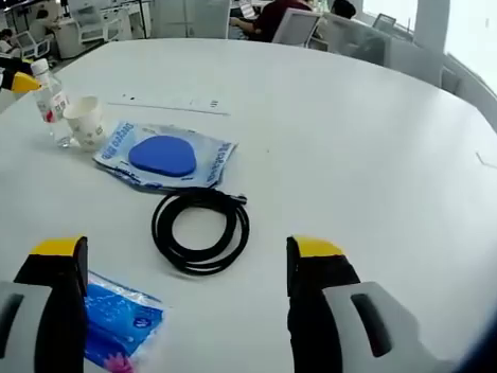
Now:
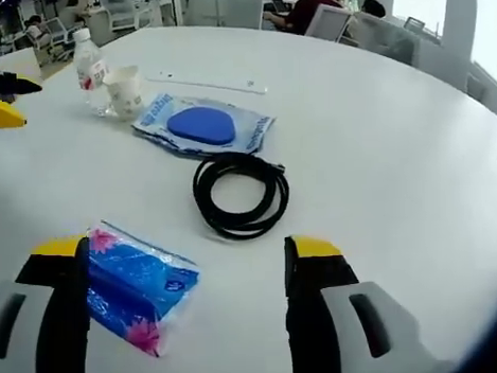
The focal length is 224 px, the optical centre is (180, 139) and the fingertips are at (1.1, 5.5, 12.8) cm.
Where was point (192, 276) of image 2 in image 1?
[157, 313]
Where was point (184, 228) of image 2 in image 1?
[148, 266]
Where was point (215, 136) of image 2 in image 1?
[176, 167]
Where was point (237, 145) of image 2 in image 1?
[198, 177]
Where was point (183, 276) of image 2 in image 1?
[150, 313]
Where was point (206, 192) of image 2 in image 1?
[167, 228]
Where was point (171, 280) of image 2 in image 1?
[138, 317]
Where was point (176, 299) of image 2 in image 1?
[142, 338]
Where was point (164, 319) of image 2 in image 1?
[134, 355]
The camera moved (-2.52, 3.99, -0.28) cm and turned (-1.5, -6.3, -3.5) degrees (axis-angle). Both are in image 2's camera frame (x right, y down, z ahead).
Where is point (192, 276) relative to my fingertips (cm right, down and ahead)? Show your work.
In image 1: (157, 313)
Lens distortion: too large to triangulate
Depth ≈ 17.9 cm
Right of the camera ≈ 1.1 cm
Down from the camera ≈ 12.6 cm
From the fingertips = (right, down, depth) − fingertips = (1.1, 12.6, 17.9) − (1.1, 5.5, 12.8) = (0.0, 7.1, 5.1) cm
Would closing now pinch that exact spot? no
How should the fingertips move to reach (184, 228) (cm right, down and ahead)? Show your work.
In image 1: (148, 266)
Lens distortion: too large to triangulate
Depth ≈ 23.9 cm
Right of the camera ≈ 0.5 cm
Down from the camera ≈ 10.0 cm
From the fingertips = (right, down, depth) − fingertips = (0.5, 10.0, 23.9) − (1.1, 5.5, 12.8) = (-0.6, 4.5, 11.1) cm
Would closing now pinch that exact spot? no
